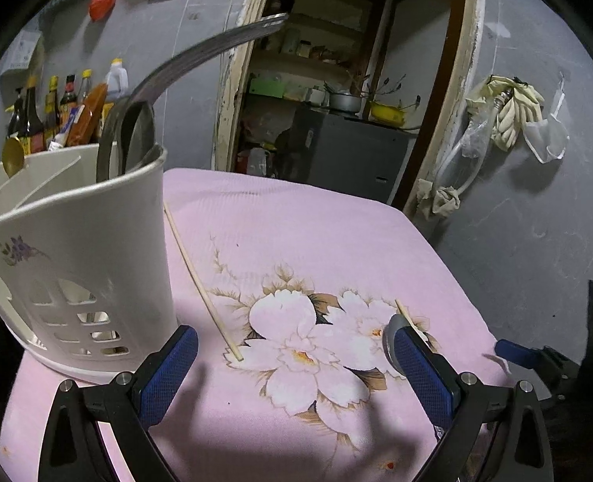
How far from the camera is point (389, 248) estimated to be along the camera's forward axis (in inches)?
12.29

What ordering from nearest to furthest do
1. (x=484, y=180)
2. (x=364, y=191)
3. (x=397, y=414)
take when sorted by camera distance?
(x=397, y=414)
(x=484, y=180)
(x=364, y=191)

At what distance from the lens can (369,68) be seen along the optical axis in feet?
4.739

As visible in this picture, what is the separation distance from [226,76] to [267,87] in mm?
1153

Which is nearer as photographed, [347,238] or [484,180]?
[347,238]

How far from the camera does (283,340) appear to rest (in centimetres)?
16.1

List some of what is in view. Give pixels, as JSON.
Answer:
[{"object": "long dark metal utensil", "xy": [191, 56]}, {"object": "gold spoon", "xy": [13, 162]}]

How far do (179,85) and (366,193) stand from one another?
98.4cm

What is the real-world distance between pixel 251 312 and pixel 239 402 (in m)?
0.073

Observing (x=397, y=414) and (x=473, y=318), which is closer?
(x=397, y=414)

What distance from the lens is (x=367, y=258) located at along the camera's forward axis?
27.5cm

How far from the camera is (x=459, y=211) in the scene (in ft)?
2.420

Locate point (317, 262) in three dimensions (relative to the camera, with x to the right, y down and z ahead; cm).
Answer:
(2.2, 2.2, 24.4)

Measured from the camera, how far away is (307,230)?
29.1 cm

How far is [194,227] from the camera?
236 millimetres

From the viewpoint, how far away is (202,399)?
11.1 cm

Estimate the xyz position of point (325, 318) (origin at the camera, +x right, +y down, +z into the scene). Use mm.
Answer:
(23, 62, 184)

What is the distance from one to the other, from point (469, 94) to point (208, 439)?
1.000 meters
